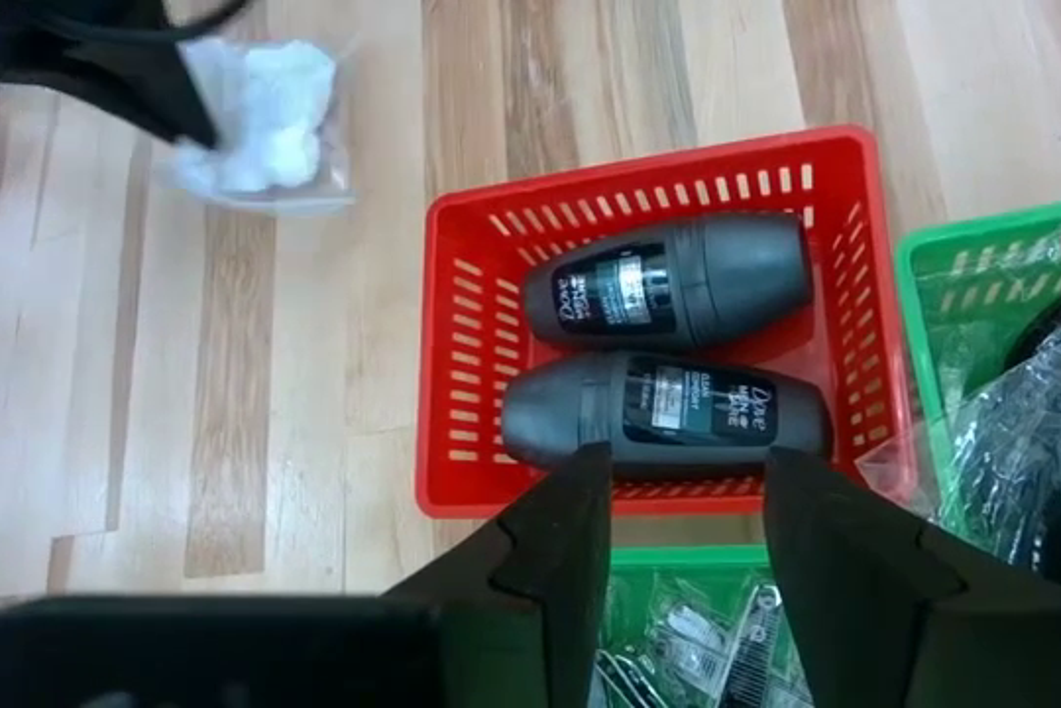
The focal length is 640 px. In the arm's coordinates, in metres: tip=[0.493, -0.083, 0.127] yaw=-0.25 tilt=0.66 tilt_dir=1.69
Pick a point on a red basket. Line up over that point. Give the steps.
Red basket: at (502, 227)
Spot straight below the gripper: (739, 487)
Error right in the picture ≈ -0.087 m
Error up in the picture ≈ 0.097 m
Picture right, in the arm's axes = (cos(yaw), sin(yaw)) = (cos(-0.25), sin(-0.25)) = (0.969, -0.247)
Picture up, in the arm's axes = (-sin(yaw), cos(yaw)) = (0.247, 0.969)
Move = error right × picture right + error up × picture up = -0.087 × (0.969, -0.247) + 0.097 × (0.247, 0.969) = (-0.060, 0.115) m
Target = tip + move = (0.493, -0.083) + (-0.060, 0.115) = (0.433, 0.032) m
Distance to move = √((-0.060)² + 0.115²) = 0.130 m
Lined up before the move (within 0.02 m)? 0.130 ≥ 0.02, so no
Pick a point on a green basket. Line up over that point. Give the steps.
Green basket: at (987, 268)
Spot straight below the gripper: (739, 487)
Error right in the picture ≈ 0.075 m
Error up in the picture ≈ 0.063 m
Picture right, in the arm's axes = (cos(yaw), sin(yaw)) = (cos(-0.25), sin(-0.25)) = (0.969, -0.247)
Picture up, in the arm's axes = (-sin(yaw), cos(yaw)) = (0.247, 0.969)
Move = error right × picture right + error up × picture up = 0.075 × (0.969, -0.247) + 0.063 × (0.247, 0.969) = (0.088, 0.043) m
Target = tip + move = (0.493, -0.083) + (0.088, 0.043) = (0.581, -0.040) m
Distance to move = √(0.088² + 0.043²) = 0.098 m
Lined up before the move (within 0.02 m)? 0.098 ≥ 0.02, so no
